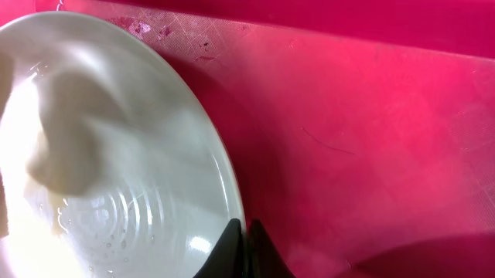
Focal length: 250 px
1. What 3D move, in the hand's own frame, puts the fingertips on the white plate @ (136, 168)? Report lengths in millimeters. Tell me briefly.
That's 52 millimeters to the left, 8 millimeters up and 30 millimeters forward.
